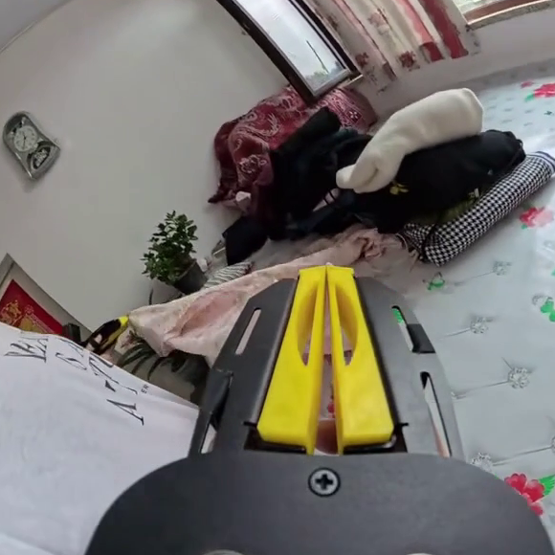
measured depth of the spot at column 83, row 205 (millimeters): 1583
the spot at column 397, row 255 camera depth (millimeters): 691
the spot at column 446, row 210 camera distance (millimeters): 502
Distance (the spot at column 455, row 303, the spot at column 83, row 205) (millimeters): 2113
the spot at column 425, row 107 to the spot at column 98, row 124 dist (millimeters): 2057
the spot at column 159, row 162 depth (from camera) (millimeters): 1742
